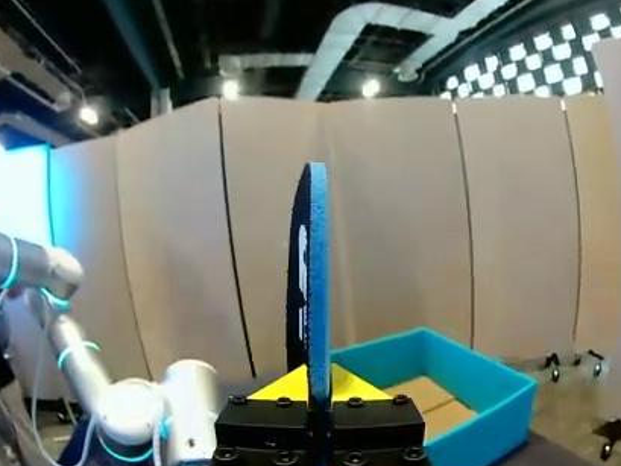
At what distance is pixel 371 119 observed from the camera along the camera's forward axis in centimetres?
180.5

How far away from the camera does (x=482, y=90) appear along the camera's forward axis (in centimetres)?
451.3

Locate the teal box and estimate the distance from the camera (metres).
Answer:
(491, 399), 0.487 metres

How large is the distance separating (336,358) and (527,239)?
165.3 centimetres

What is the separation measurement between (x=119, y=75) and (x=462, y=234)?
631.5 cm

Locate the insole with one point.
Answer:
(310,269)

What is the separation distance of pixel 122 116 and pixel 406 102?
5.882m

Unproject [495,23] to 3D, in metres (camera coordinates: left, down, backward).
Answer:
(-2.949, -3.475, -3.730)

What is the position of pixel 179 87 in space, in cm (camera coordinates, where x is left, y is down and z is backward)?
(247.8, -277.5, -526.2)

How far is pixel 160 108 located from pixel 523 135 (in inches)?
228.94

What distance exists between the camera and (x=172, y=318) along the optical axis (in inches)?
67.77

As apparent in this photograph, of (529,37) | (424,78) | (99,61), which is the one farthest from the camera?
(424,78)

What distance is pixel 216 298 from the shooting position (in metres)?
1.643

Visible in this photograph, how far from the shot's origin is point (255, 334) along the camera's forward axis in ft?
5.402

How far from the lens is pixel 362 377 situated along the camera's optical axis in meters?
0.701

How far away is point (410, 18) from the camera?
4195 millimetres

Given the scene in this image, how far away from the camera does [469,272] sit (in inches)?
71.49

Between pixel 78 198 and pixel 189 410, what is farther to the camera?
pixel 78 198

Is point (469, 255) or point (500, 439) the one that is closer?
point (500, 439)
